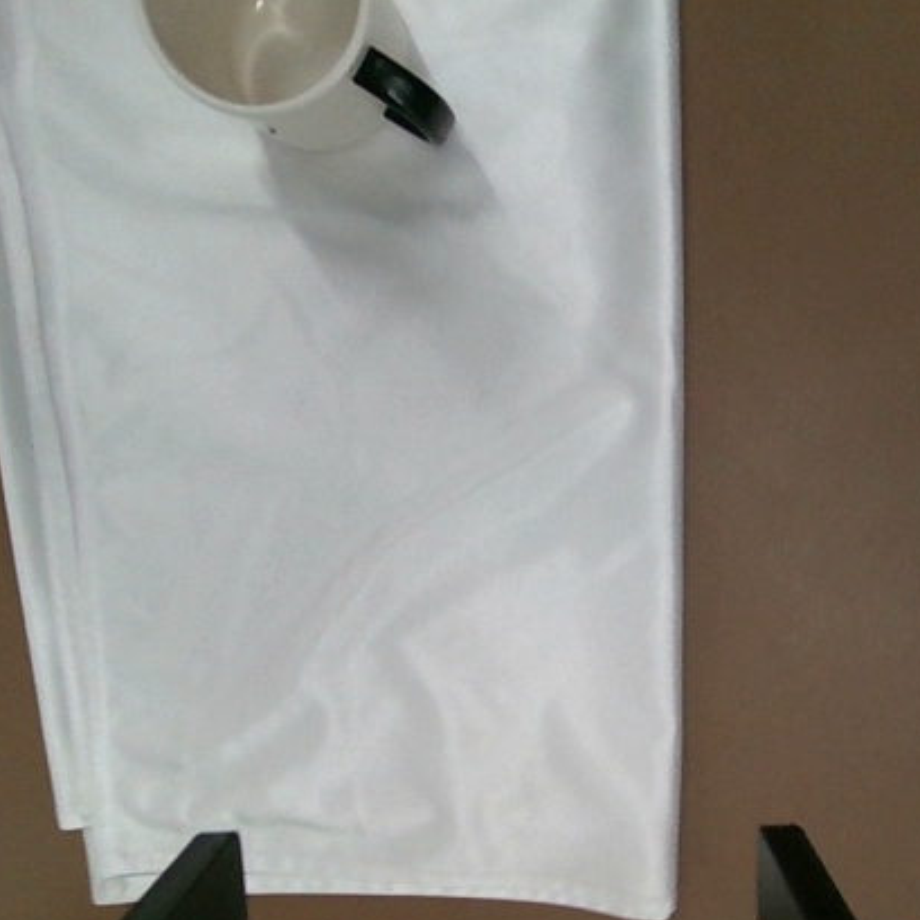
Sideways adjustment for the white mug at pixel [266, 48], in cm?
12.9 left
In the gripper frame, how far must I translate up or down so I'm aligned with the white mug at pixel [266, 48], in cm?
25.8 up
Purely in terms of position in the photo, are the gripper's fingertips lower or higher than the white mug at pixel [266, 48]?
lower
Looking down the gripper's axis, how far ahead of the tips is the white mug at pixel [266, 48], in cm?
28.7
